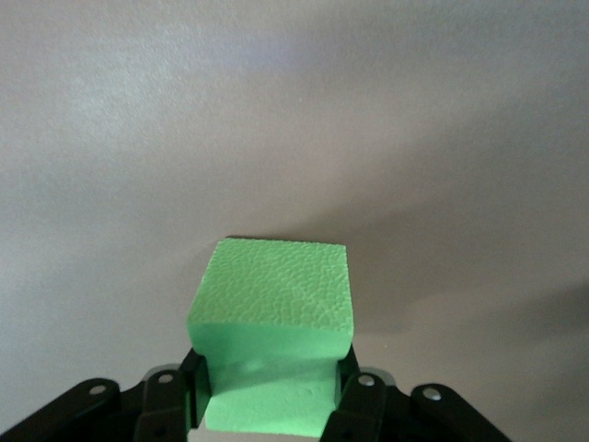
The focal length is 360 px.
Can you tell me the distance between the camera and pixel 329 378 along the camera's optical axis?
0.135 metres

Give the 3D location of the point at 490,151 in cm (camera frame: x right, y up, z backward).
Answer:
(8.4, 3.2, -15.4)

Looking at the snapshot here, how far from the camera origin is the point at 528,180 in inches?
6.24

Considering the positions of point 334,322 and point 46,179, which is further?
point 46,179

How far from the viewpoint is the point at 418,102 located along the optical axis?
5.77 inches

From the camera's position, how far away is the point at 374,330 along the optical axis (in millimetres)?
199

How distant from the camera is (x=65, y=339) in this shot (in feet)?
0.696

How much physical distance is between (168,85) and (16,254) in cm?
12.7

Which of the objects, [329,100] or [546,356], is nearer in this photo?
[329,100]

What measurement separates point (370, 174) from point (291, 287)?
0.203 ft

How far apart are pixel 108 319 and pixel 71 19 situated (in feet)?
0.495

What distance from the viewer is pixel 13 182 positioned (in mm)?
170

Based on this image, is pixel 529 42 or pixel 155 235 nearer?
pixel 529 42

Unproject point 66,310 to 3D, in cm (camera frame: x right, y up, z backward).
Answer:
(-13.2, -4.9, -20.3)

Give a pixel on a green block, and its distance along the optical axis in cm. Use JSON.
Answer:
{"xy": [273, 308], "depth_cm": 13.3}

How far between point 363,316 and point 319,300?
6.6 cm

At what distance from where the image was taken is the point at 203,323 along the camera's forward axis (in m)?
0.125

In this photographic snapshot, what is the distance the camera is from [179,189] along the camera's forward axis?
167 mm
